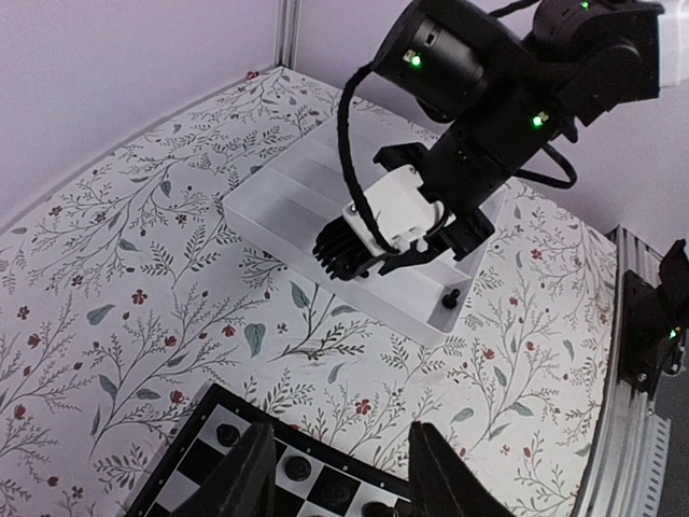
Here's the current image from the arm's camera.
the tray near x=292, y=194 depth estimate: 430 millimetres
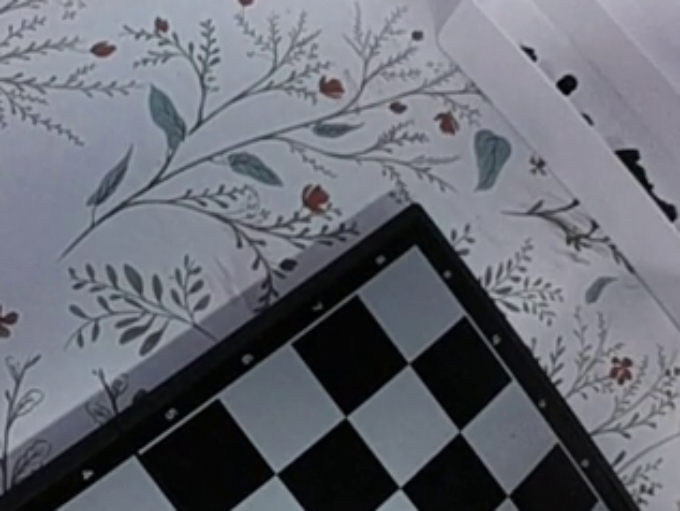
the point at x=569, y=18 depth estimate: 363 millimetres
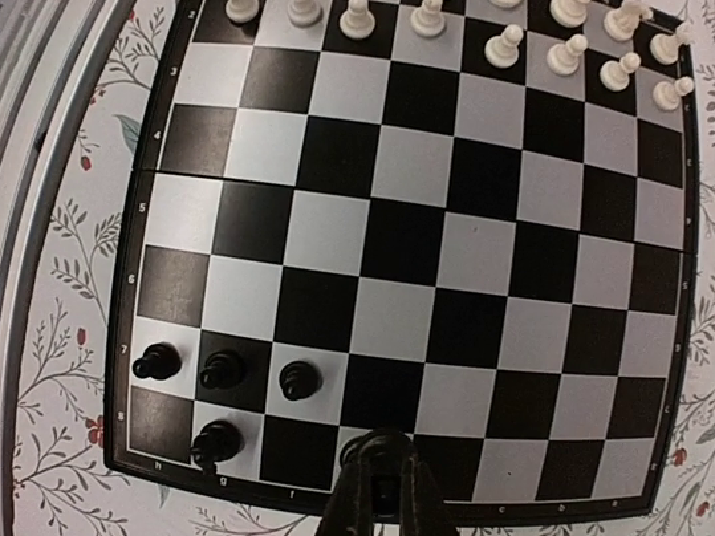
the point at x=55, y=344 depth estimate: 197 millimetres
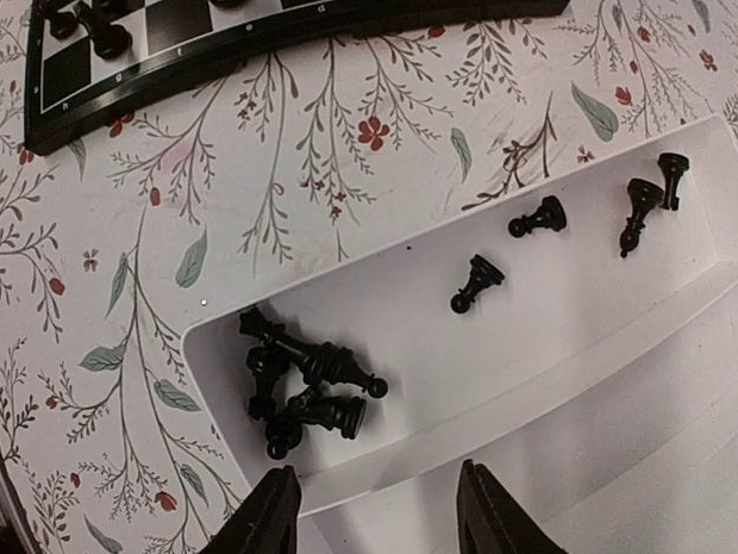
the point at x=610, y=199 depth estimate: 170 millimetres
